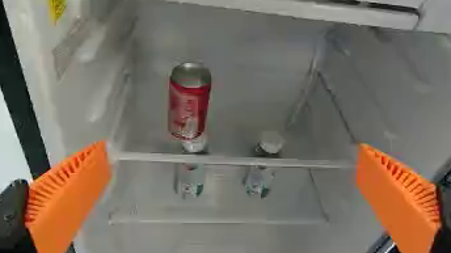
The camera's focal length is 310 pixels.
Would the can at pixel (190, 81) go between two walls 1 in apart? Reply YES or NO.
NO
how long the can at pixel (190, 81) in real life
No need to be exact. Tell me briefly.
That's around 5 in.
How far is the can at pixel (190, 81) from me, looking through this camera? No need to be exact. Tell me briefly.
16 in.
